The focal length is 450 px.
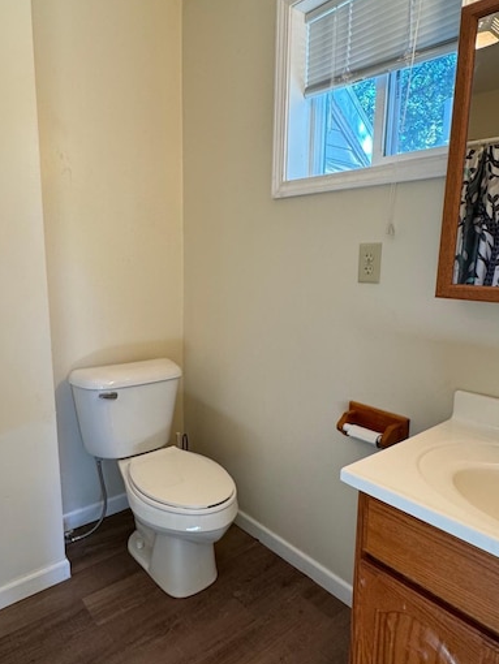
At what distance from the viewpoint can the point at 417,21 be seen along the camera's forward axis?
4.37 ft

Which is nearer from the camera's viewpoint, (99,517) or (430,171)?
(430,171)

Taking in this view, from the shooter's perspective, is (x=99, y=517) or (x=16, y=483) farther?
(x=99, y=517)

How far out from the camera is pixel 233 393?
204 cm

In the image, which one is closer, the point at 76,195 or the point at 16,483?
the point at 16,483

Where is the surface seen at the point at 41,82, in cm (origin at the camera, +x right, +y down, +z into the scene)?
(-82, -97, 169)

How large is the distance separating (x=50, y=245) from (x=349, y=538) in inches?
63.6

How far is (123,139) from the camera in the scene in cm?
193

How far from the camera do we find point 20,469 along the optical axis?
1548mm

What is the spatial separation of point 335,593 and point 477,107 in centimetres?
164

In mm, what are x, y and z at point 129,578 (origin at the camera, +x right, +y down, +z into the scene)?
(-487, 985, 1757)

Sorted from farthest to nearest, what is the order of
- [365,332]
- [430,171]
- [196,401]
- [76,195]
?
[196,401] → [76,195] → [365,332] → [430,171]

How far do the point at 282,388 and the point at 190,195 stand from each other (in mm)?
1017

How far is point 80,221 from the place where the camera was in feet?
6.08

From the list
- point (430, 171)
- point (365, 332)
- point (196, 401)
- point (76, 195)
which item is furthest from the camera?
point (196, 401)

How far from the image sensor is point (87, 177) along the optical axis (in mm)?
1851

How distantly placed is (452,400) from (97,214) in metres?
1.54

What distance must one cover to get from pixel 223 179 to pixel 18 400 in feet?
3.99

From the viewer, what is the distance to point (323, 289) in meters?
1.62

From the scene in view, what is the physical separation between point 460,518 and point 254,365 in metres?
1.18

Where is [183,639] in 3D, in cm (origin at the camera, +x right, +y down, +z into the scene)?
(-23, 104, 149)

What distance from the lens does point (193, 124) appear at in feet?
6.73

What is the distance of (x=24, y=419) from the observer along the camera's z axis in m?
1.53
